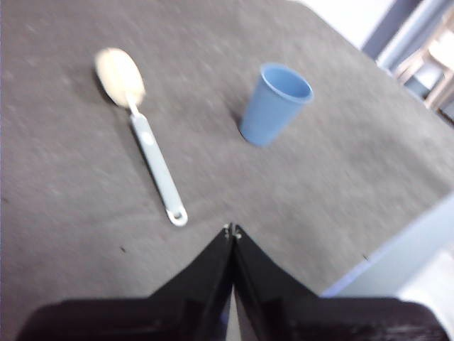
Query: Could you tell me how far to the left or right the light blue cup near x=282, y=99 is from the fingers in metres?
Result: right by 0.070
Query: Could you tell me how far to the left or right the handle near x=175, y=209 is from the fingers in metres?
Result: left by 0.065
Query: Find the gripper-frame vertical offset from the pointing axis to the light blue cup near x=282, y=99. Answer in metres.
Result: up by 0.008
Query: How far back from the lens is the light blue cup near x=282, y=99 in metres? Digits only.
Result: 0.448
Query: how much further does the gripper need to advance to be level with the handle near x=175, y=209
Answer in metres. Digits only.
Result: 0.213
